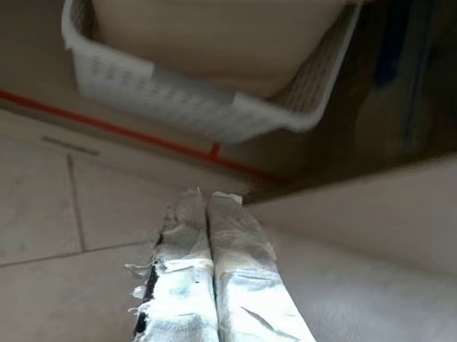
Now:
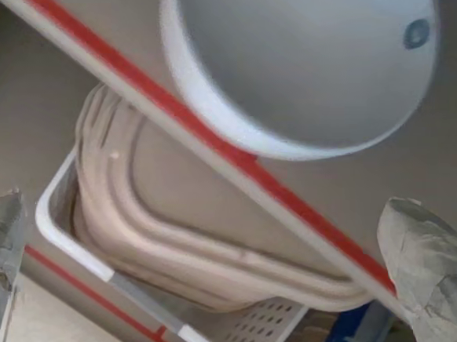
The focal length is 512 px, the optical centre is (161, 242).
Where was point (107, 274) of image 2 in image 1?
[147, 71]
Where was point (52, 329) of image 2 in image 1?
[115, 188]
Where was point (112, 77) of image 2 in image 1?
out of view
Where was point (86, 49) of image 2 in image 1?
out of view
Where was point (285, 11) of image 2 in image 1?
out of view
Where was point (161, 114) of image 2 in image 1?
out of view
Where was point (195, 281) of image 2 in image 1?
[232, 47]
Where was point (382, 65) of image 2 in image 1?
out of view
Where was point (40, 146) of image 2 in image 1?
[40, 11]
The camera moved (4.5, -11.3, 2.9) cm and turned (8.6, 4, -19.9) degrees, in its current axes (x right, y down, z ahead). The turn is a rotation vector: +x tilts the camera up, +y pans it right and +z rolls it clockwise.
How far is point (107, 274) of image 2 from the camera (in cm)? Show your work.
Same point in image 1: (147, 71)
Lens distortion: small
Without the rotation = (147, 71) rotated by (-8.6, -4, 19.9) degrees = (157, 151)
Shift in y = 151 − 274 = -123 px
Pixels from centre = 151 − 242 = -91 px
Depth = (focal length × move down − pixels from centre × move ahead) / shift = (512 × (-11.3) − (-91) × 2.9) / (-123) = (-5785.6 − (-263.9)) / (-123) = -5521.7 / (-123) = 44.9 cm
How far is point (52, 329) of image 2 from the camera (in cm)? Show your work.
Same point in image 1: (115, 188)
Lens distortion: small
Without the rotation = (115, 188) rotated by (-8.6, -4, 19.9) degrees = (88, 245)
Shift in y = 245 − 329 = -84 px
Pixels from centre = 245 − 242 = 3 px
Depth = (focal length × move down − pixels from centre × move ahead) / shift = (512 × (-11.3) − 3 × 2.9) / (-84) = (-5785.6 − 8.7) / (-84) = -5794.3 / (-84) = 69.0 cm
